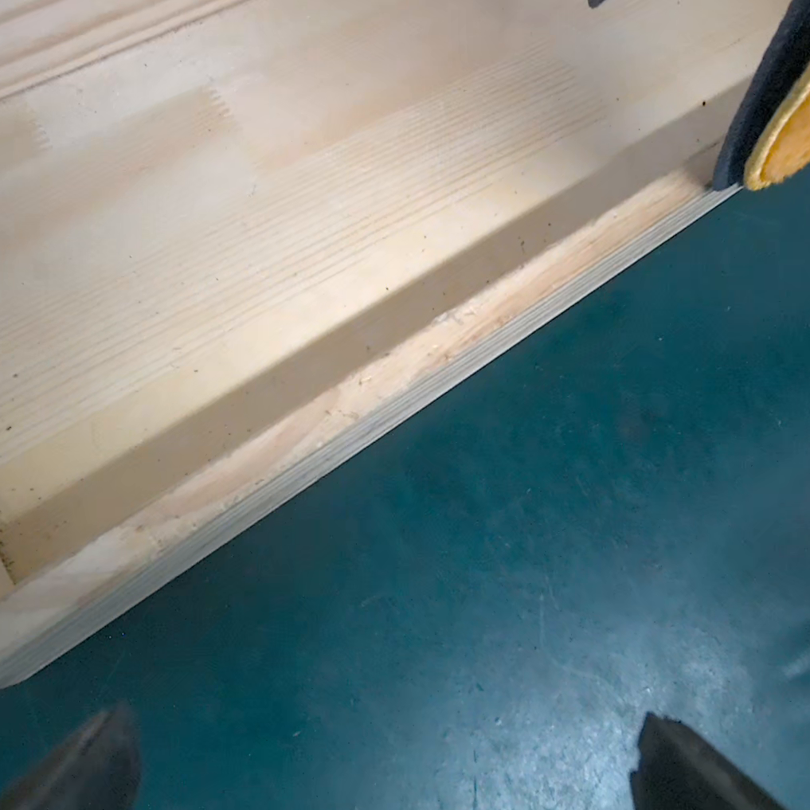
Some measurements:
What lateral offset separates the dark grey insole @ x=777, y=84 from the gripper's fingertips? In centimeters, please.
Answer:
13.1 centimetres to the right
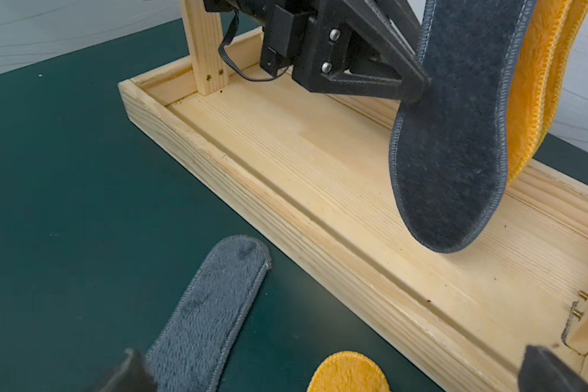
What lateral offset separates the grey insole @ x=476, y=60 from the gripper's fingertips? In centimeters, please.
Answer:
7.7 centimetres to the right
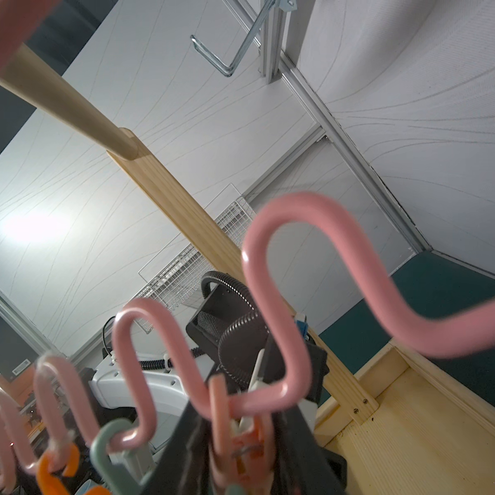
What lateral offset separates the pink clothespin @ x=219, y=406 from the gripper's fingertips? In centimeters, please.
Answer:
0.5 centimetres to the left
